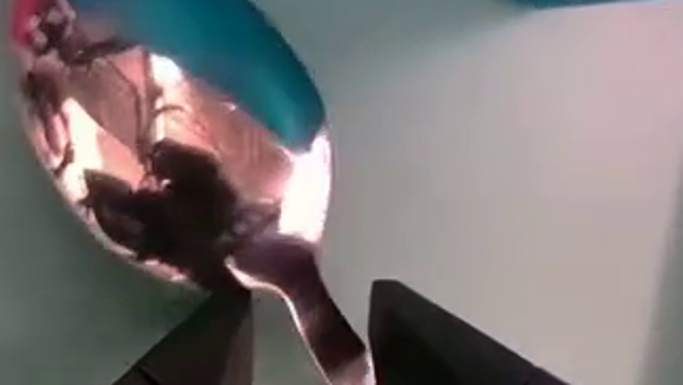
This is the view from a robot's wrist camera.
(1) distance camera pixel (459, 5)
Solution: 130 millimetres
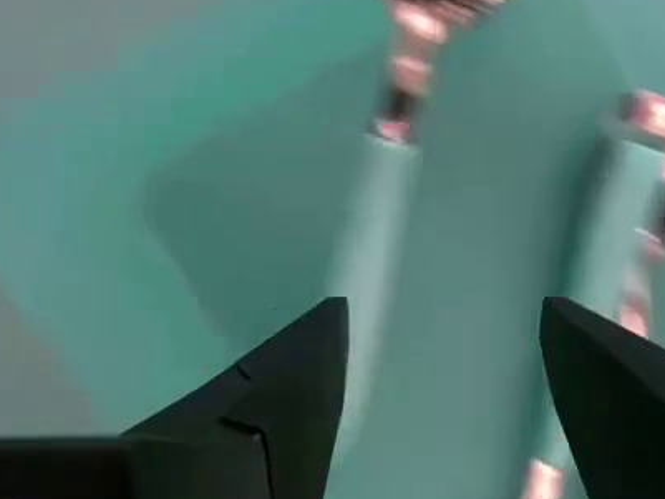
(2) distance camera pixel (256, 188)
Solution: 184 millimetres
